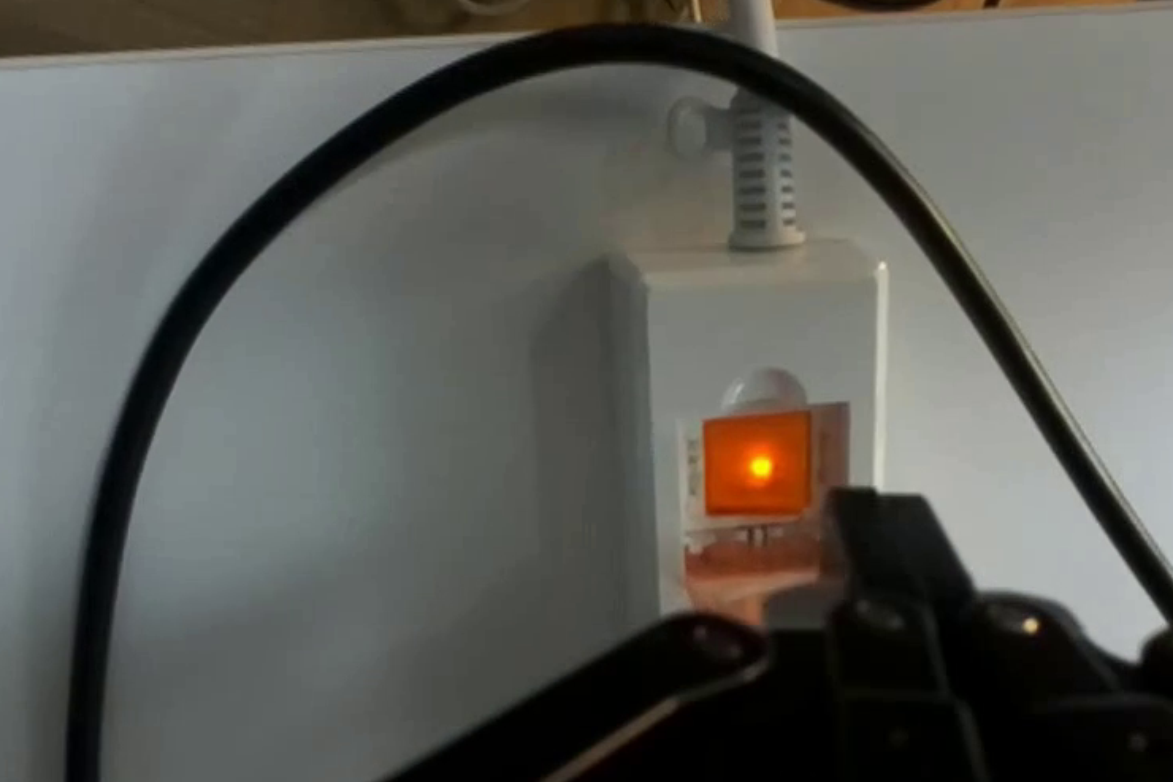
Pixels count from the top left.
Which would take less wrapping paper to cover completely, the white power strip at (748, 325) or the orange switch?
The orange switch
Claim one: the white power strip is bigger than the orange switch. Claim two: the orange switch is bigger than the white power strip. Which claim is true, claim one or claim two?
Claim one
